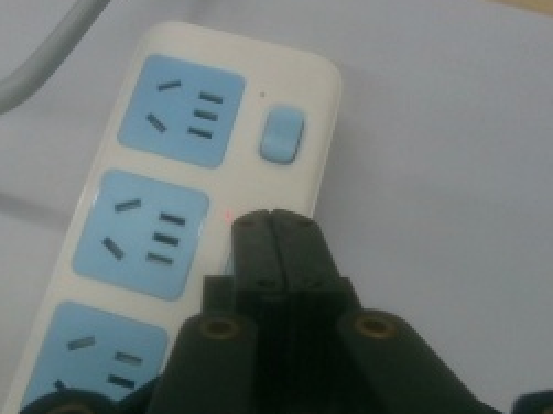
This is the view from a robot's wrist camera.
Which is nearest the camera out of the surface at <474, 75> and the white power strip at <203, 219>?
white power strip at <203, 219>
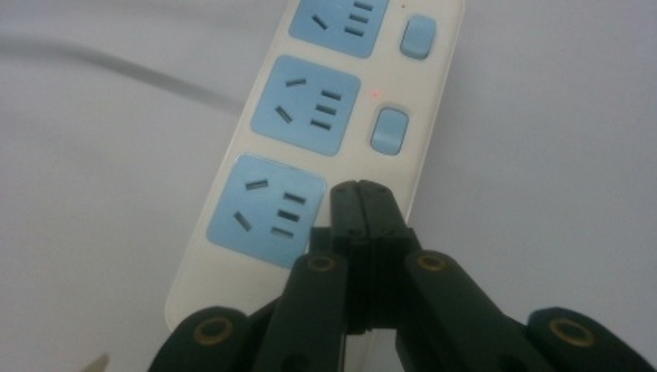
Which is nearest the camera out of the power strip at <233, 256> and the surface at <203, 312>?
surface at <203, 312>
